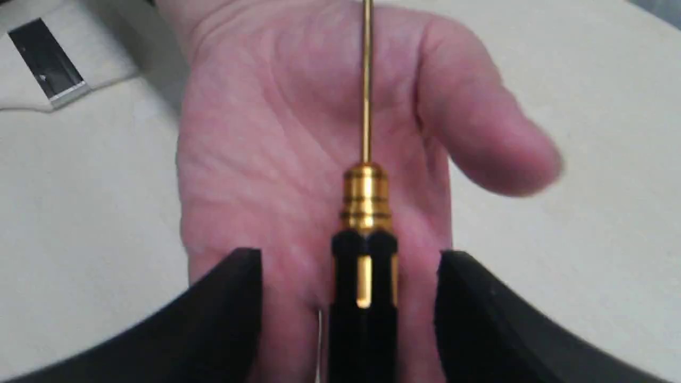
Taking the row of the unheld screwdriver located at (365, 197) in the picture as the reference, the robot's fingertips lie below it.
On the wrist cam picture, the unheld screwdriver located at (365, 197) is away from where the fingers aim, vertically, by 2.1 cm up.
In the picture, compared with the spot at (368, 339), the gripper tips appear higher.
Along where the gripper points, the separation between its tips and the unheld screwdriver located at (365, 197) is 0.7 cm.
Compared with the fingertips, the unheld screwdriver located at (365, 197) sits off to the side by 0.4 cm right.
